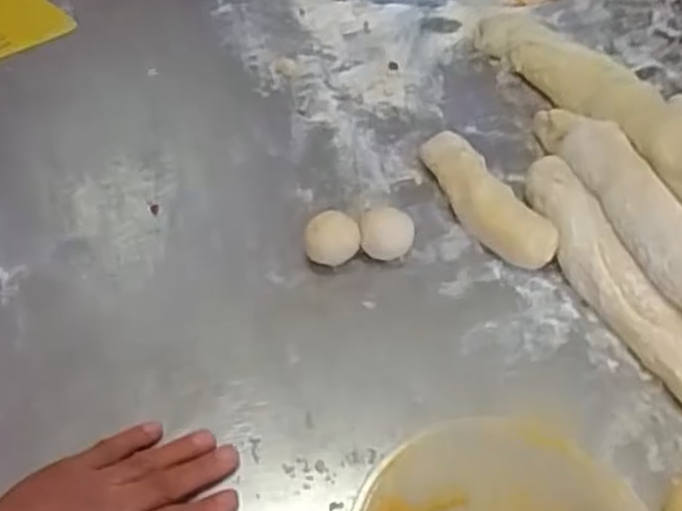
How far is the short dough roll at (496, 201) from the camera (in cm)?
64.8
